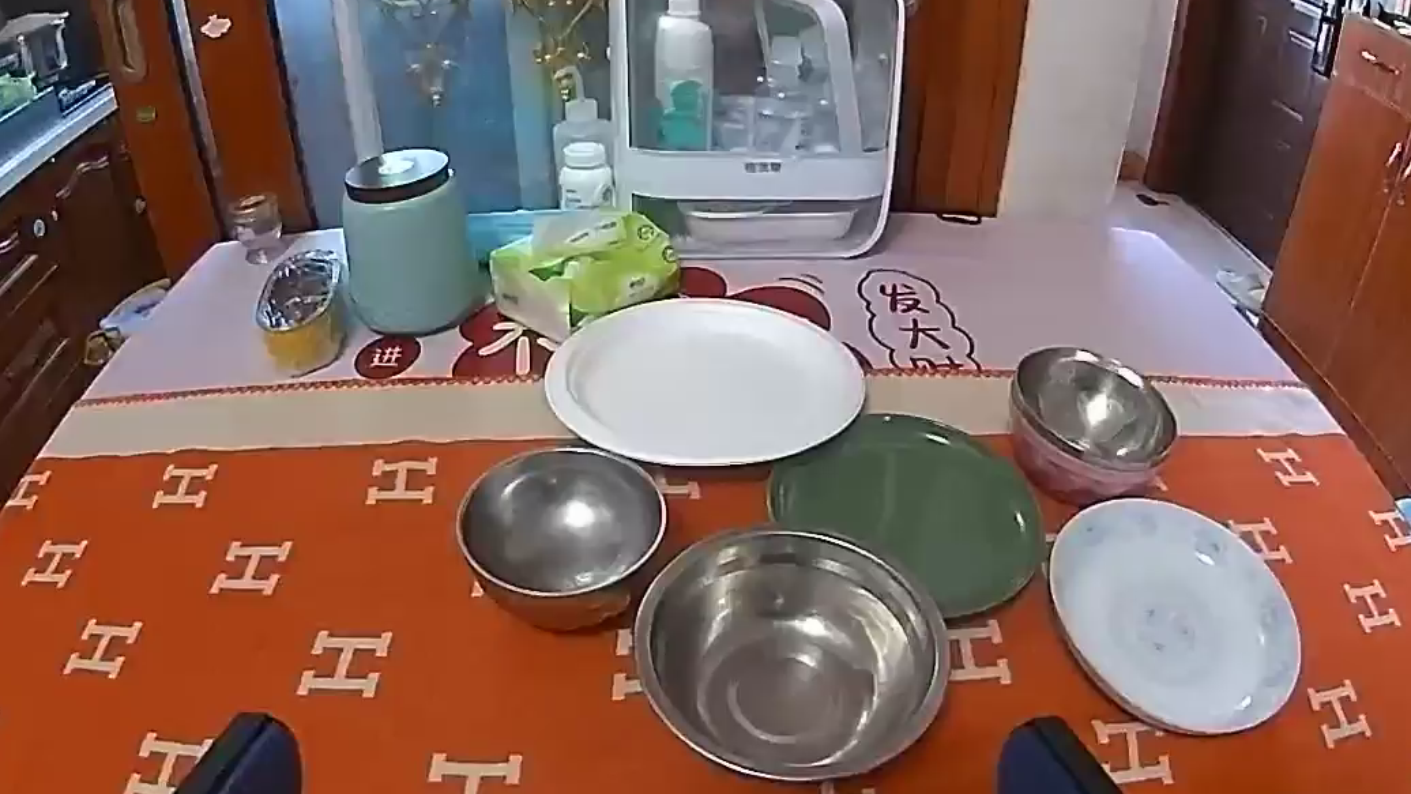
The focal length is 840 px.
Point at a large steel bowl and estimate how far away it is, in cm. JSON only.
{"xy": [793, 654], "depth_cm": 44.3}
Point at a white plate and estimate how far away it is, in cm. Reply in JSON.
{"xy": [703, 379], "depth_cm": 63.3}
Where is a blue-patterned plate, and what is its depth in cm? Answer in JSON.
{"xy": [1173, 614], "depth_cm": 43.8}
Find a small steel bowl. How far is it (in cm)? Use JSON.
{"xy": [563, 531], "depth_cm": 47.6}
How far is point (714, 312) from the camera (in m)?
0.675
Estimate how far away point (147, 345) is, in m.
0.709
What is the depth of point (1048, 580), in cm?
43.6
